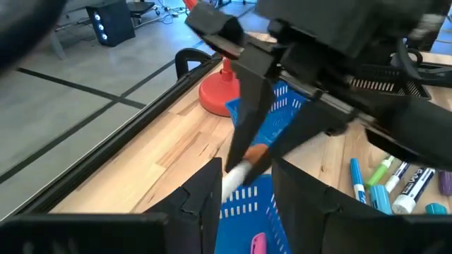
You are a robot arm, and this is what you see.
**Question:** To keep clear of the light blue Expo marker located at (357, 178), should the operator jog the gripper to the left or right, as seen in the camera image?
a) left b) right
**Answer:** a)

**Question:** If someone slid the light blue Expo marker located at (357, 178) farther out on the gripper's same side, would it move left or right as seen by the camera?
a) right b) left
**Answer:** a)

**Question:** To retreat from the green-capped marker located at (382, 168), should a gripper at the image's centre head right or left in the picture?
a) left b) right
**Answer:** a)

